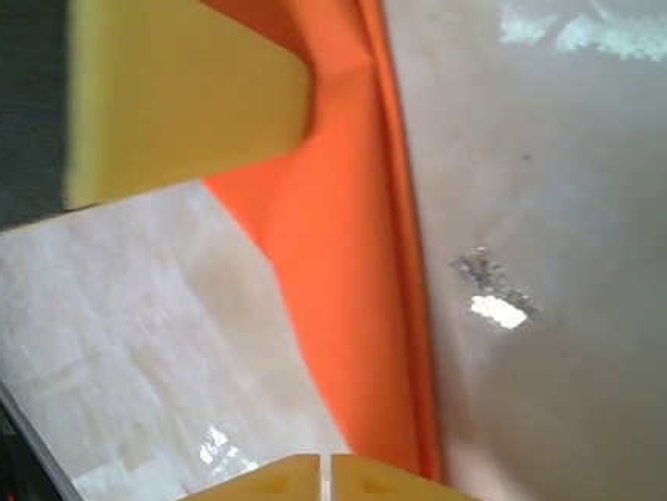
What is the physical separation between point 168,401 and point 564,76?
155 mm

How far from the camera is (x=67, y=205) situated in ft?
0.25

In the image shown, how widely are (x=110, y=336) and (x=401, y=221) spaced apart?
15.1 cm

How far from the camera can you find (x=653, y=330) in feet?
0.24

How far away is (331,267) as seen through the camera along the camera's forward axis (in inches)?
4.15

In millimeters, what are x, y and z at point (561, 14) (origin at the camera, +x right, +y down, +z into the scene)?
(28, -29, 74)

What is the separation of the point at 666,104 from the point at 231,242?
9.6 cm

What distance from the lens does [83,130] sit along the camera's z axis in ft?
0.24

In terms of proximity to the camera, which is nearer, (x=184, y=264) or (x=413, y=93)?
(x=413, y=93)

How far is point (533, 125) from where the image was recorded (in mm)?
79

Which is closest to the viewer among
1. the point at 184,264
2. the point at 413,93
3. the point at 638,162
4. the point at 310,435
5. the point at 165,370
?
the point at 638,162

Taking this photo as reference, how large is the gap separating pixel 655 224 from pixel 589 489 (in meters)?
0.04

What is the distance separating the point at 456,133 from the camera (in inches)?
3.48

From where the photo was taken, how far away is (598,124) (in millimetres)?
73

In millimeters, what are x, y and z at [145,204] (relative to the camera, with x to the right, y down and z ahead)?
(-53, -13, 169)

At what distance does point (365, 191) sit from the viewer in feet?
0.32

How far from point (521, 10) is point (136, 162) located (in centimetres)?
5.3

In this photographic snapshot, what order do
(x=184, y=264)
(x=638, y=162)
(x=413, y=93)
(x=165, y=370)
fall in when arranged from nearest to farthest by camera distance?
(x=638, y=162) < (x=413, y=93) < (x=184, y=264) < (x=165, y=370)

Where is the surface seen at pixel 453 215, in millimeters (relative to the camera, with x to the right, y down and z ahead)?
(18, -5, 92)

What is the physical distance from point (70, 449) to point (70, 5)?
0.27 meters

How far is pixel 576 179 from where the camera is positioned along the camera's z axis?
0.08 meters

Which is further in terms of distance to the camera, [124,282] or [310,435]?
[124,282]
